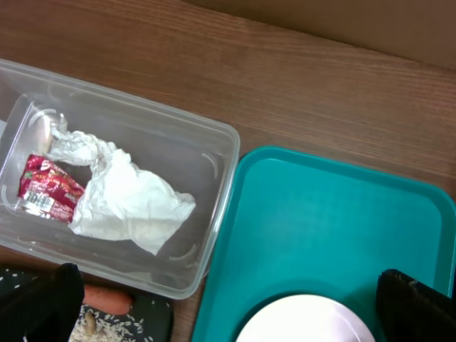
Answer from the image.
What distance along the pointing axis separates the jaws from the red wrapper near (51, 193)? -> The red wrapper near (51, 193) lies ahead of the gripper tips, along the gripper axis, by 260 millimeters.
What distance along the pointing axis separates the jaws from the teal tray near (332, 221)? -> The teal tray near (332, 221) lies ahead of the gripper tips, along the gripper axis, by 271 millimeters.
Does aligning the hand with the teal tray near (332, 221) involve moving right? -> yes
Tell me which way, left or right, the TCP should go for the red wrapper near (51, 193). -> The red wrapper near (51, 193) lies to the gripper's left.
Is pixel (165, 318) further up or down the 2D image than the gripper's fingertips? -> In the 2D image, pixel (165, 318) appears further down.
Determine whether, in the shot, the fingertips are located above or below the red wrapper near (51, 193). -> The fingertips appear below the red wrapper near (51, 193) in the shot.
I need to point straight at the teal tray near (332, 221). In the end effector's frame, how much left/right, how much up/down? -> In gripper coordinates, pointing the fingers straight at the teal tray near (332, 221) calls for a shift of 135 millimeters to the right and 170 millimeters down.
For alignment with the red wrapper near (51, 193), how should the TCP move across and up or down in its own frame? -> The sideways and vertical offset from the gripper's axis to the red wrapper near (51, 193) is 223 millimeters to the left and 120 millimeters down.
